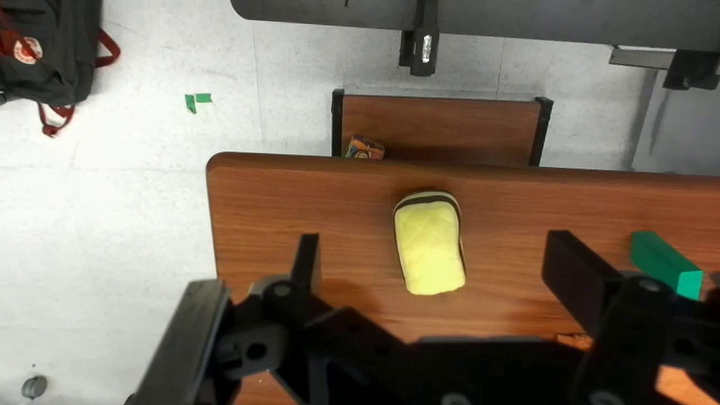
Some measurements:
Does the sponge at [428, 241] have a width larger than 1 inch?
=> yes
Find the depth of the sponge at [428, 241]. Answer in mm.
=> 314
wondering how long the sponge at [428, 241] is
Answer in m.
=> 0.083
